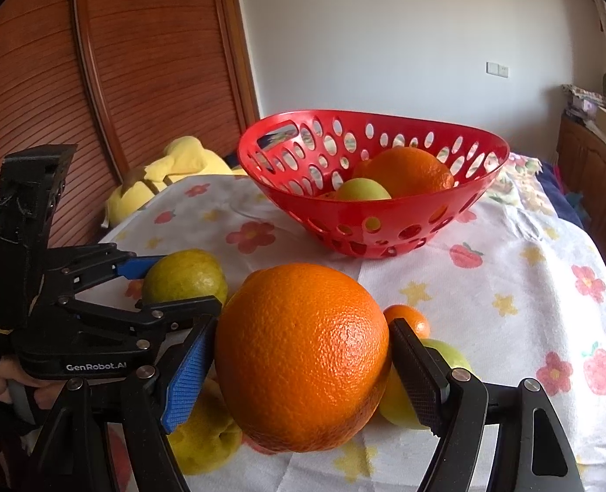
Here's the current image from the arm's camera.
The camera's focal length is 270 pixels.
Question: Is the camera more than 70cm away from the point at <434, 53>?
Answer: yes

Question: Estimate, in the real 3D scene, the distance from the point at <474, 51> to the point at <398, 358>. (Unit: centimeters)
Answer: 203.6cm

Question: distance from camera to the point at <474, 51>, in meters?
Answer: 1.157m

